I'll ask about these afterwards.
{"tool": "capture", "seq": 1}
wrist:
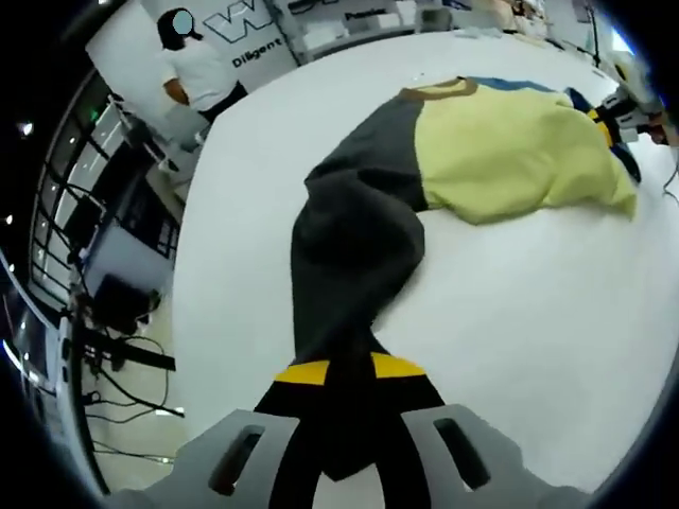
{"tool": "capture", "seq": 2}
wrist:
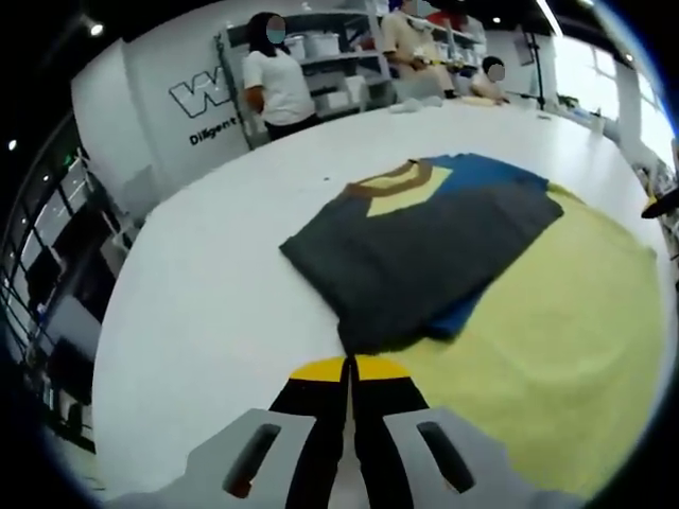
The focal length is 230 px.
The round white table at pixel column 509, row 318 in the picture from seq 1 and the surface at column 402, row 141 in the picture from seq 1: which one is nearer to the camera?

round white table at pixel column 509, row 318 in the picture from seq 1

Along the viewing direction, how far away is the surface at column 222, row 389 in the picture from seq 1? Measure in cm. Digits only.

14

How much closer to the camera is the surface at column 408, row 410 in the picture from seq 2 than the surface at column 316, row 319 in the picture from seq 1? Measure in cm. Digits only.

8

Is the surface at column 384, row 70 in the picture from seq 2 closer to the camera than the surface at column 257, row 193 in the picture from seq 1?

nope

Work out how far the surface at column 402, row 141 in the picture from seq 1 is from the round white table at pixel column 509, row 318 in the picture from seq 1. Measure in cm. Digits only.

18

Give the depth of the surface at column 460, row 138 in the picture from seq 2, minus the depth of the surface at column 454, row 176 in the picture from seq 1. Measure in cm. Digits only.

25

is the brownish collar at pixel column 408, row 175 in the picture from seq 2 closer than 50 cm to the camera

yep

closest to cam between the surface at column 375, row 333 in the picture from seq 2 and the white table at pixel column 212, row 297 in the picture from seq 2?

surface at column 375, row 333 in the picture from seq 2

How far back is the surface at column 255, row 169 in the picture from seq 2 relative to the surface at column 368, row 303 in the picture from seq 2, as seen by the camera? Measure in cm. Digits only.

37

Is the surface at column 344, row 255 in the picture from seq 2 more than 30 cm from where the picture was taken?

nope

